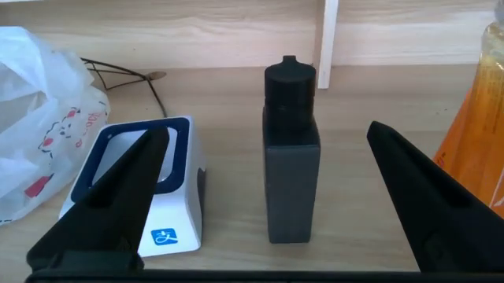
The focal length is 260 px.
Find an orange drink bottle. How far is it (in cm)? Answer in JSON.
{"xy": [482, 149], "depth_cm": 15.5}
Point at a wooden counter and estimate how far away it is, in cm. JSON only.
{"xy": [378, 110], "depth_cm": 35.5}
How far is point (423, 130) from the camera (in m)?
0.313
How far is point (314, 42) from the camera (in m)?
0.461
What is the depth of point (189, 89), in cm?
46.7
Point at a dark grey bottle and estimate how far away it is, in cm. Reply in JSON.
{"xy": [291, 181], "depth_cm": 16.1}
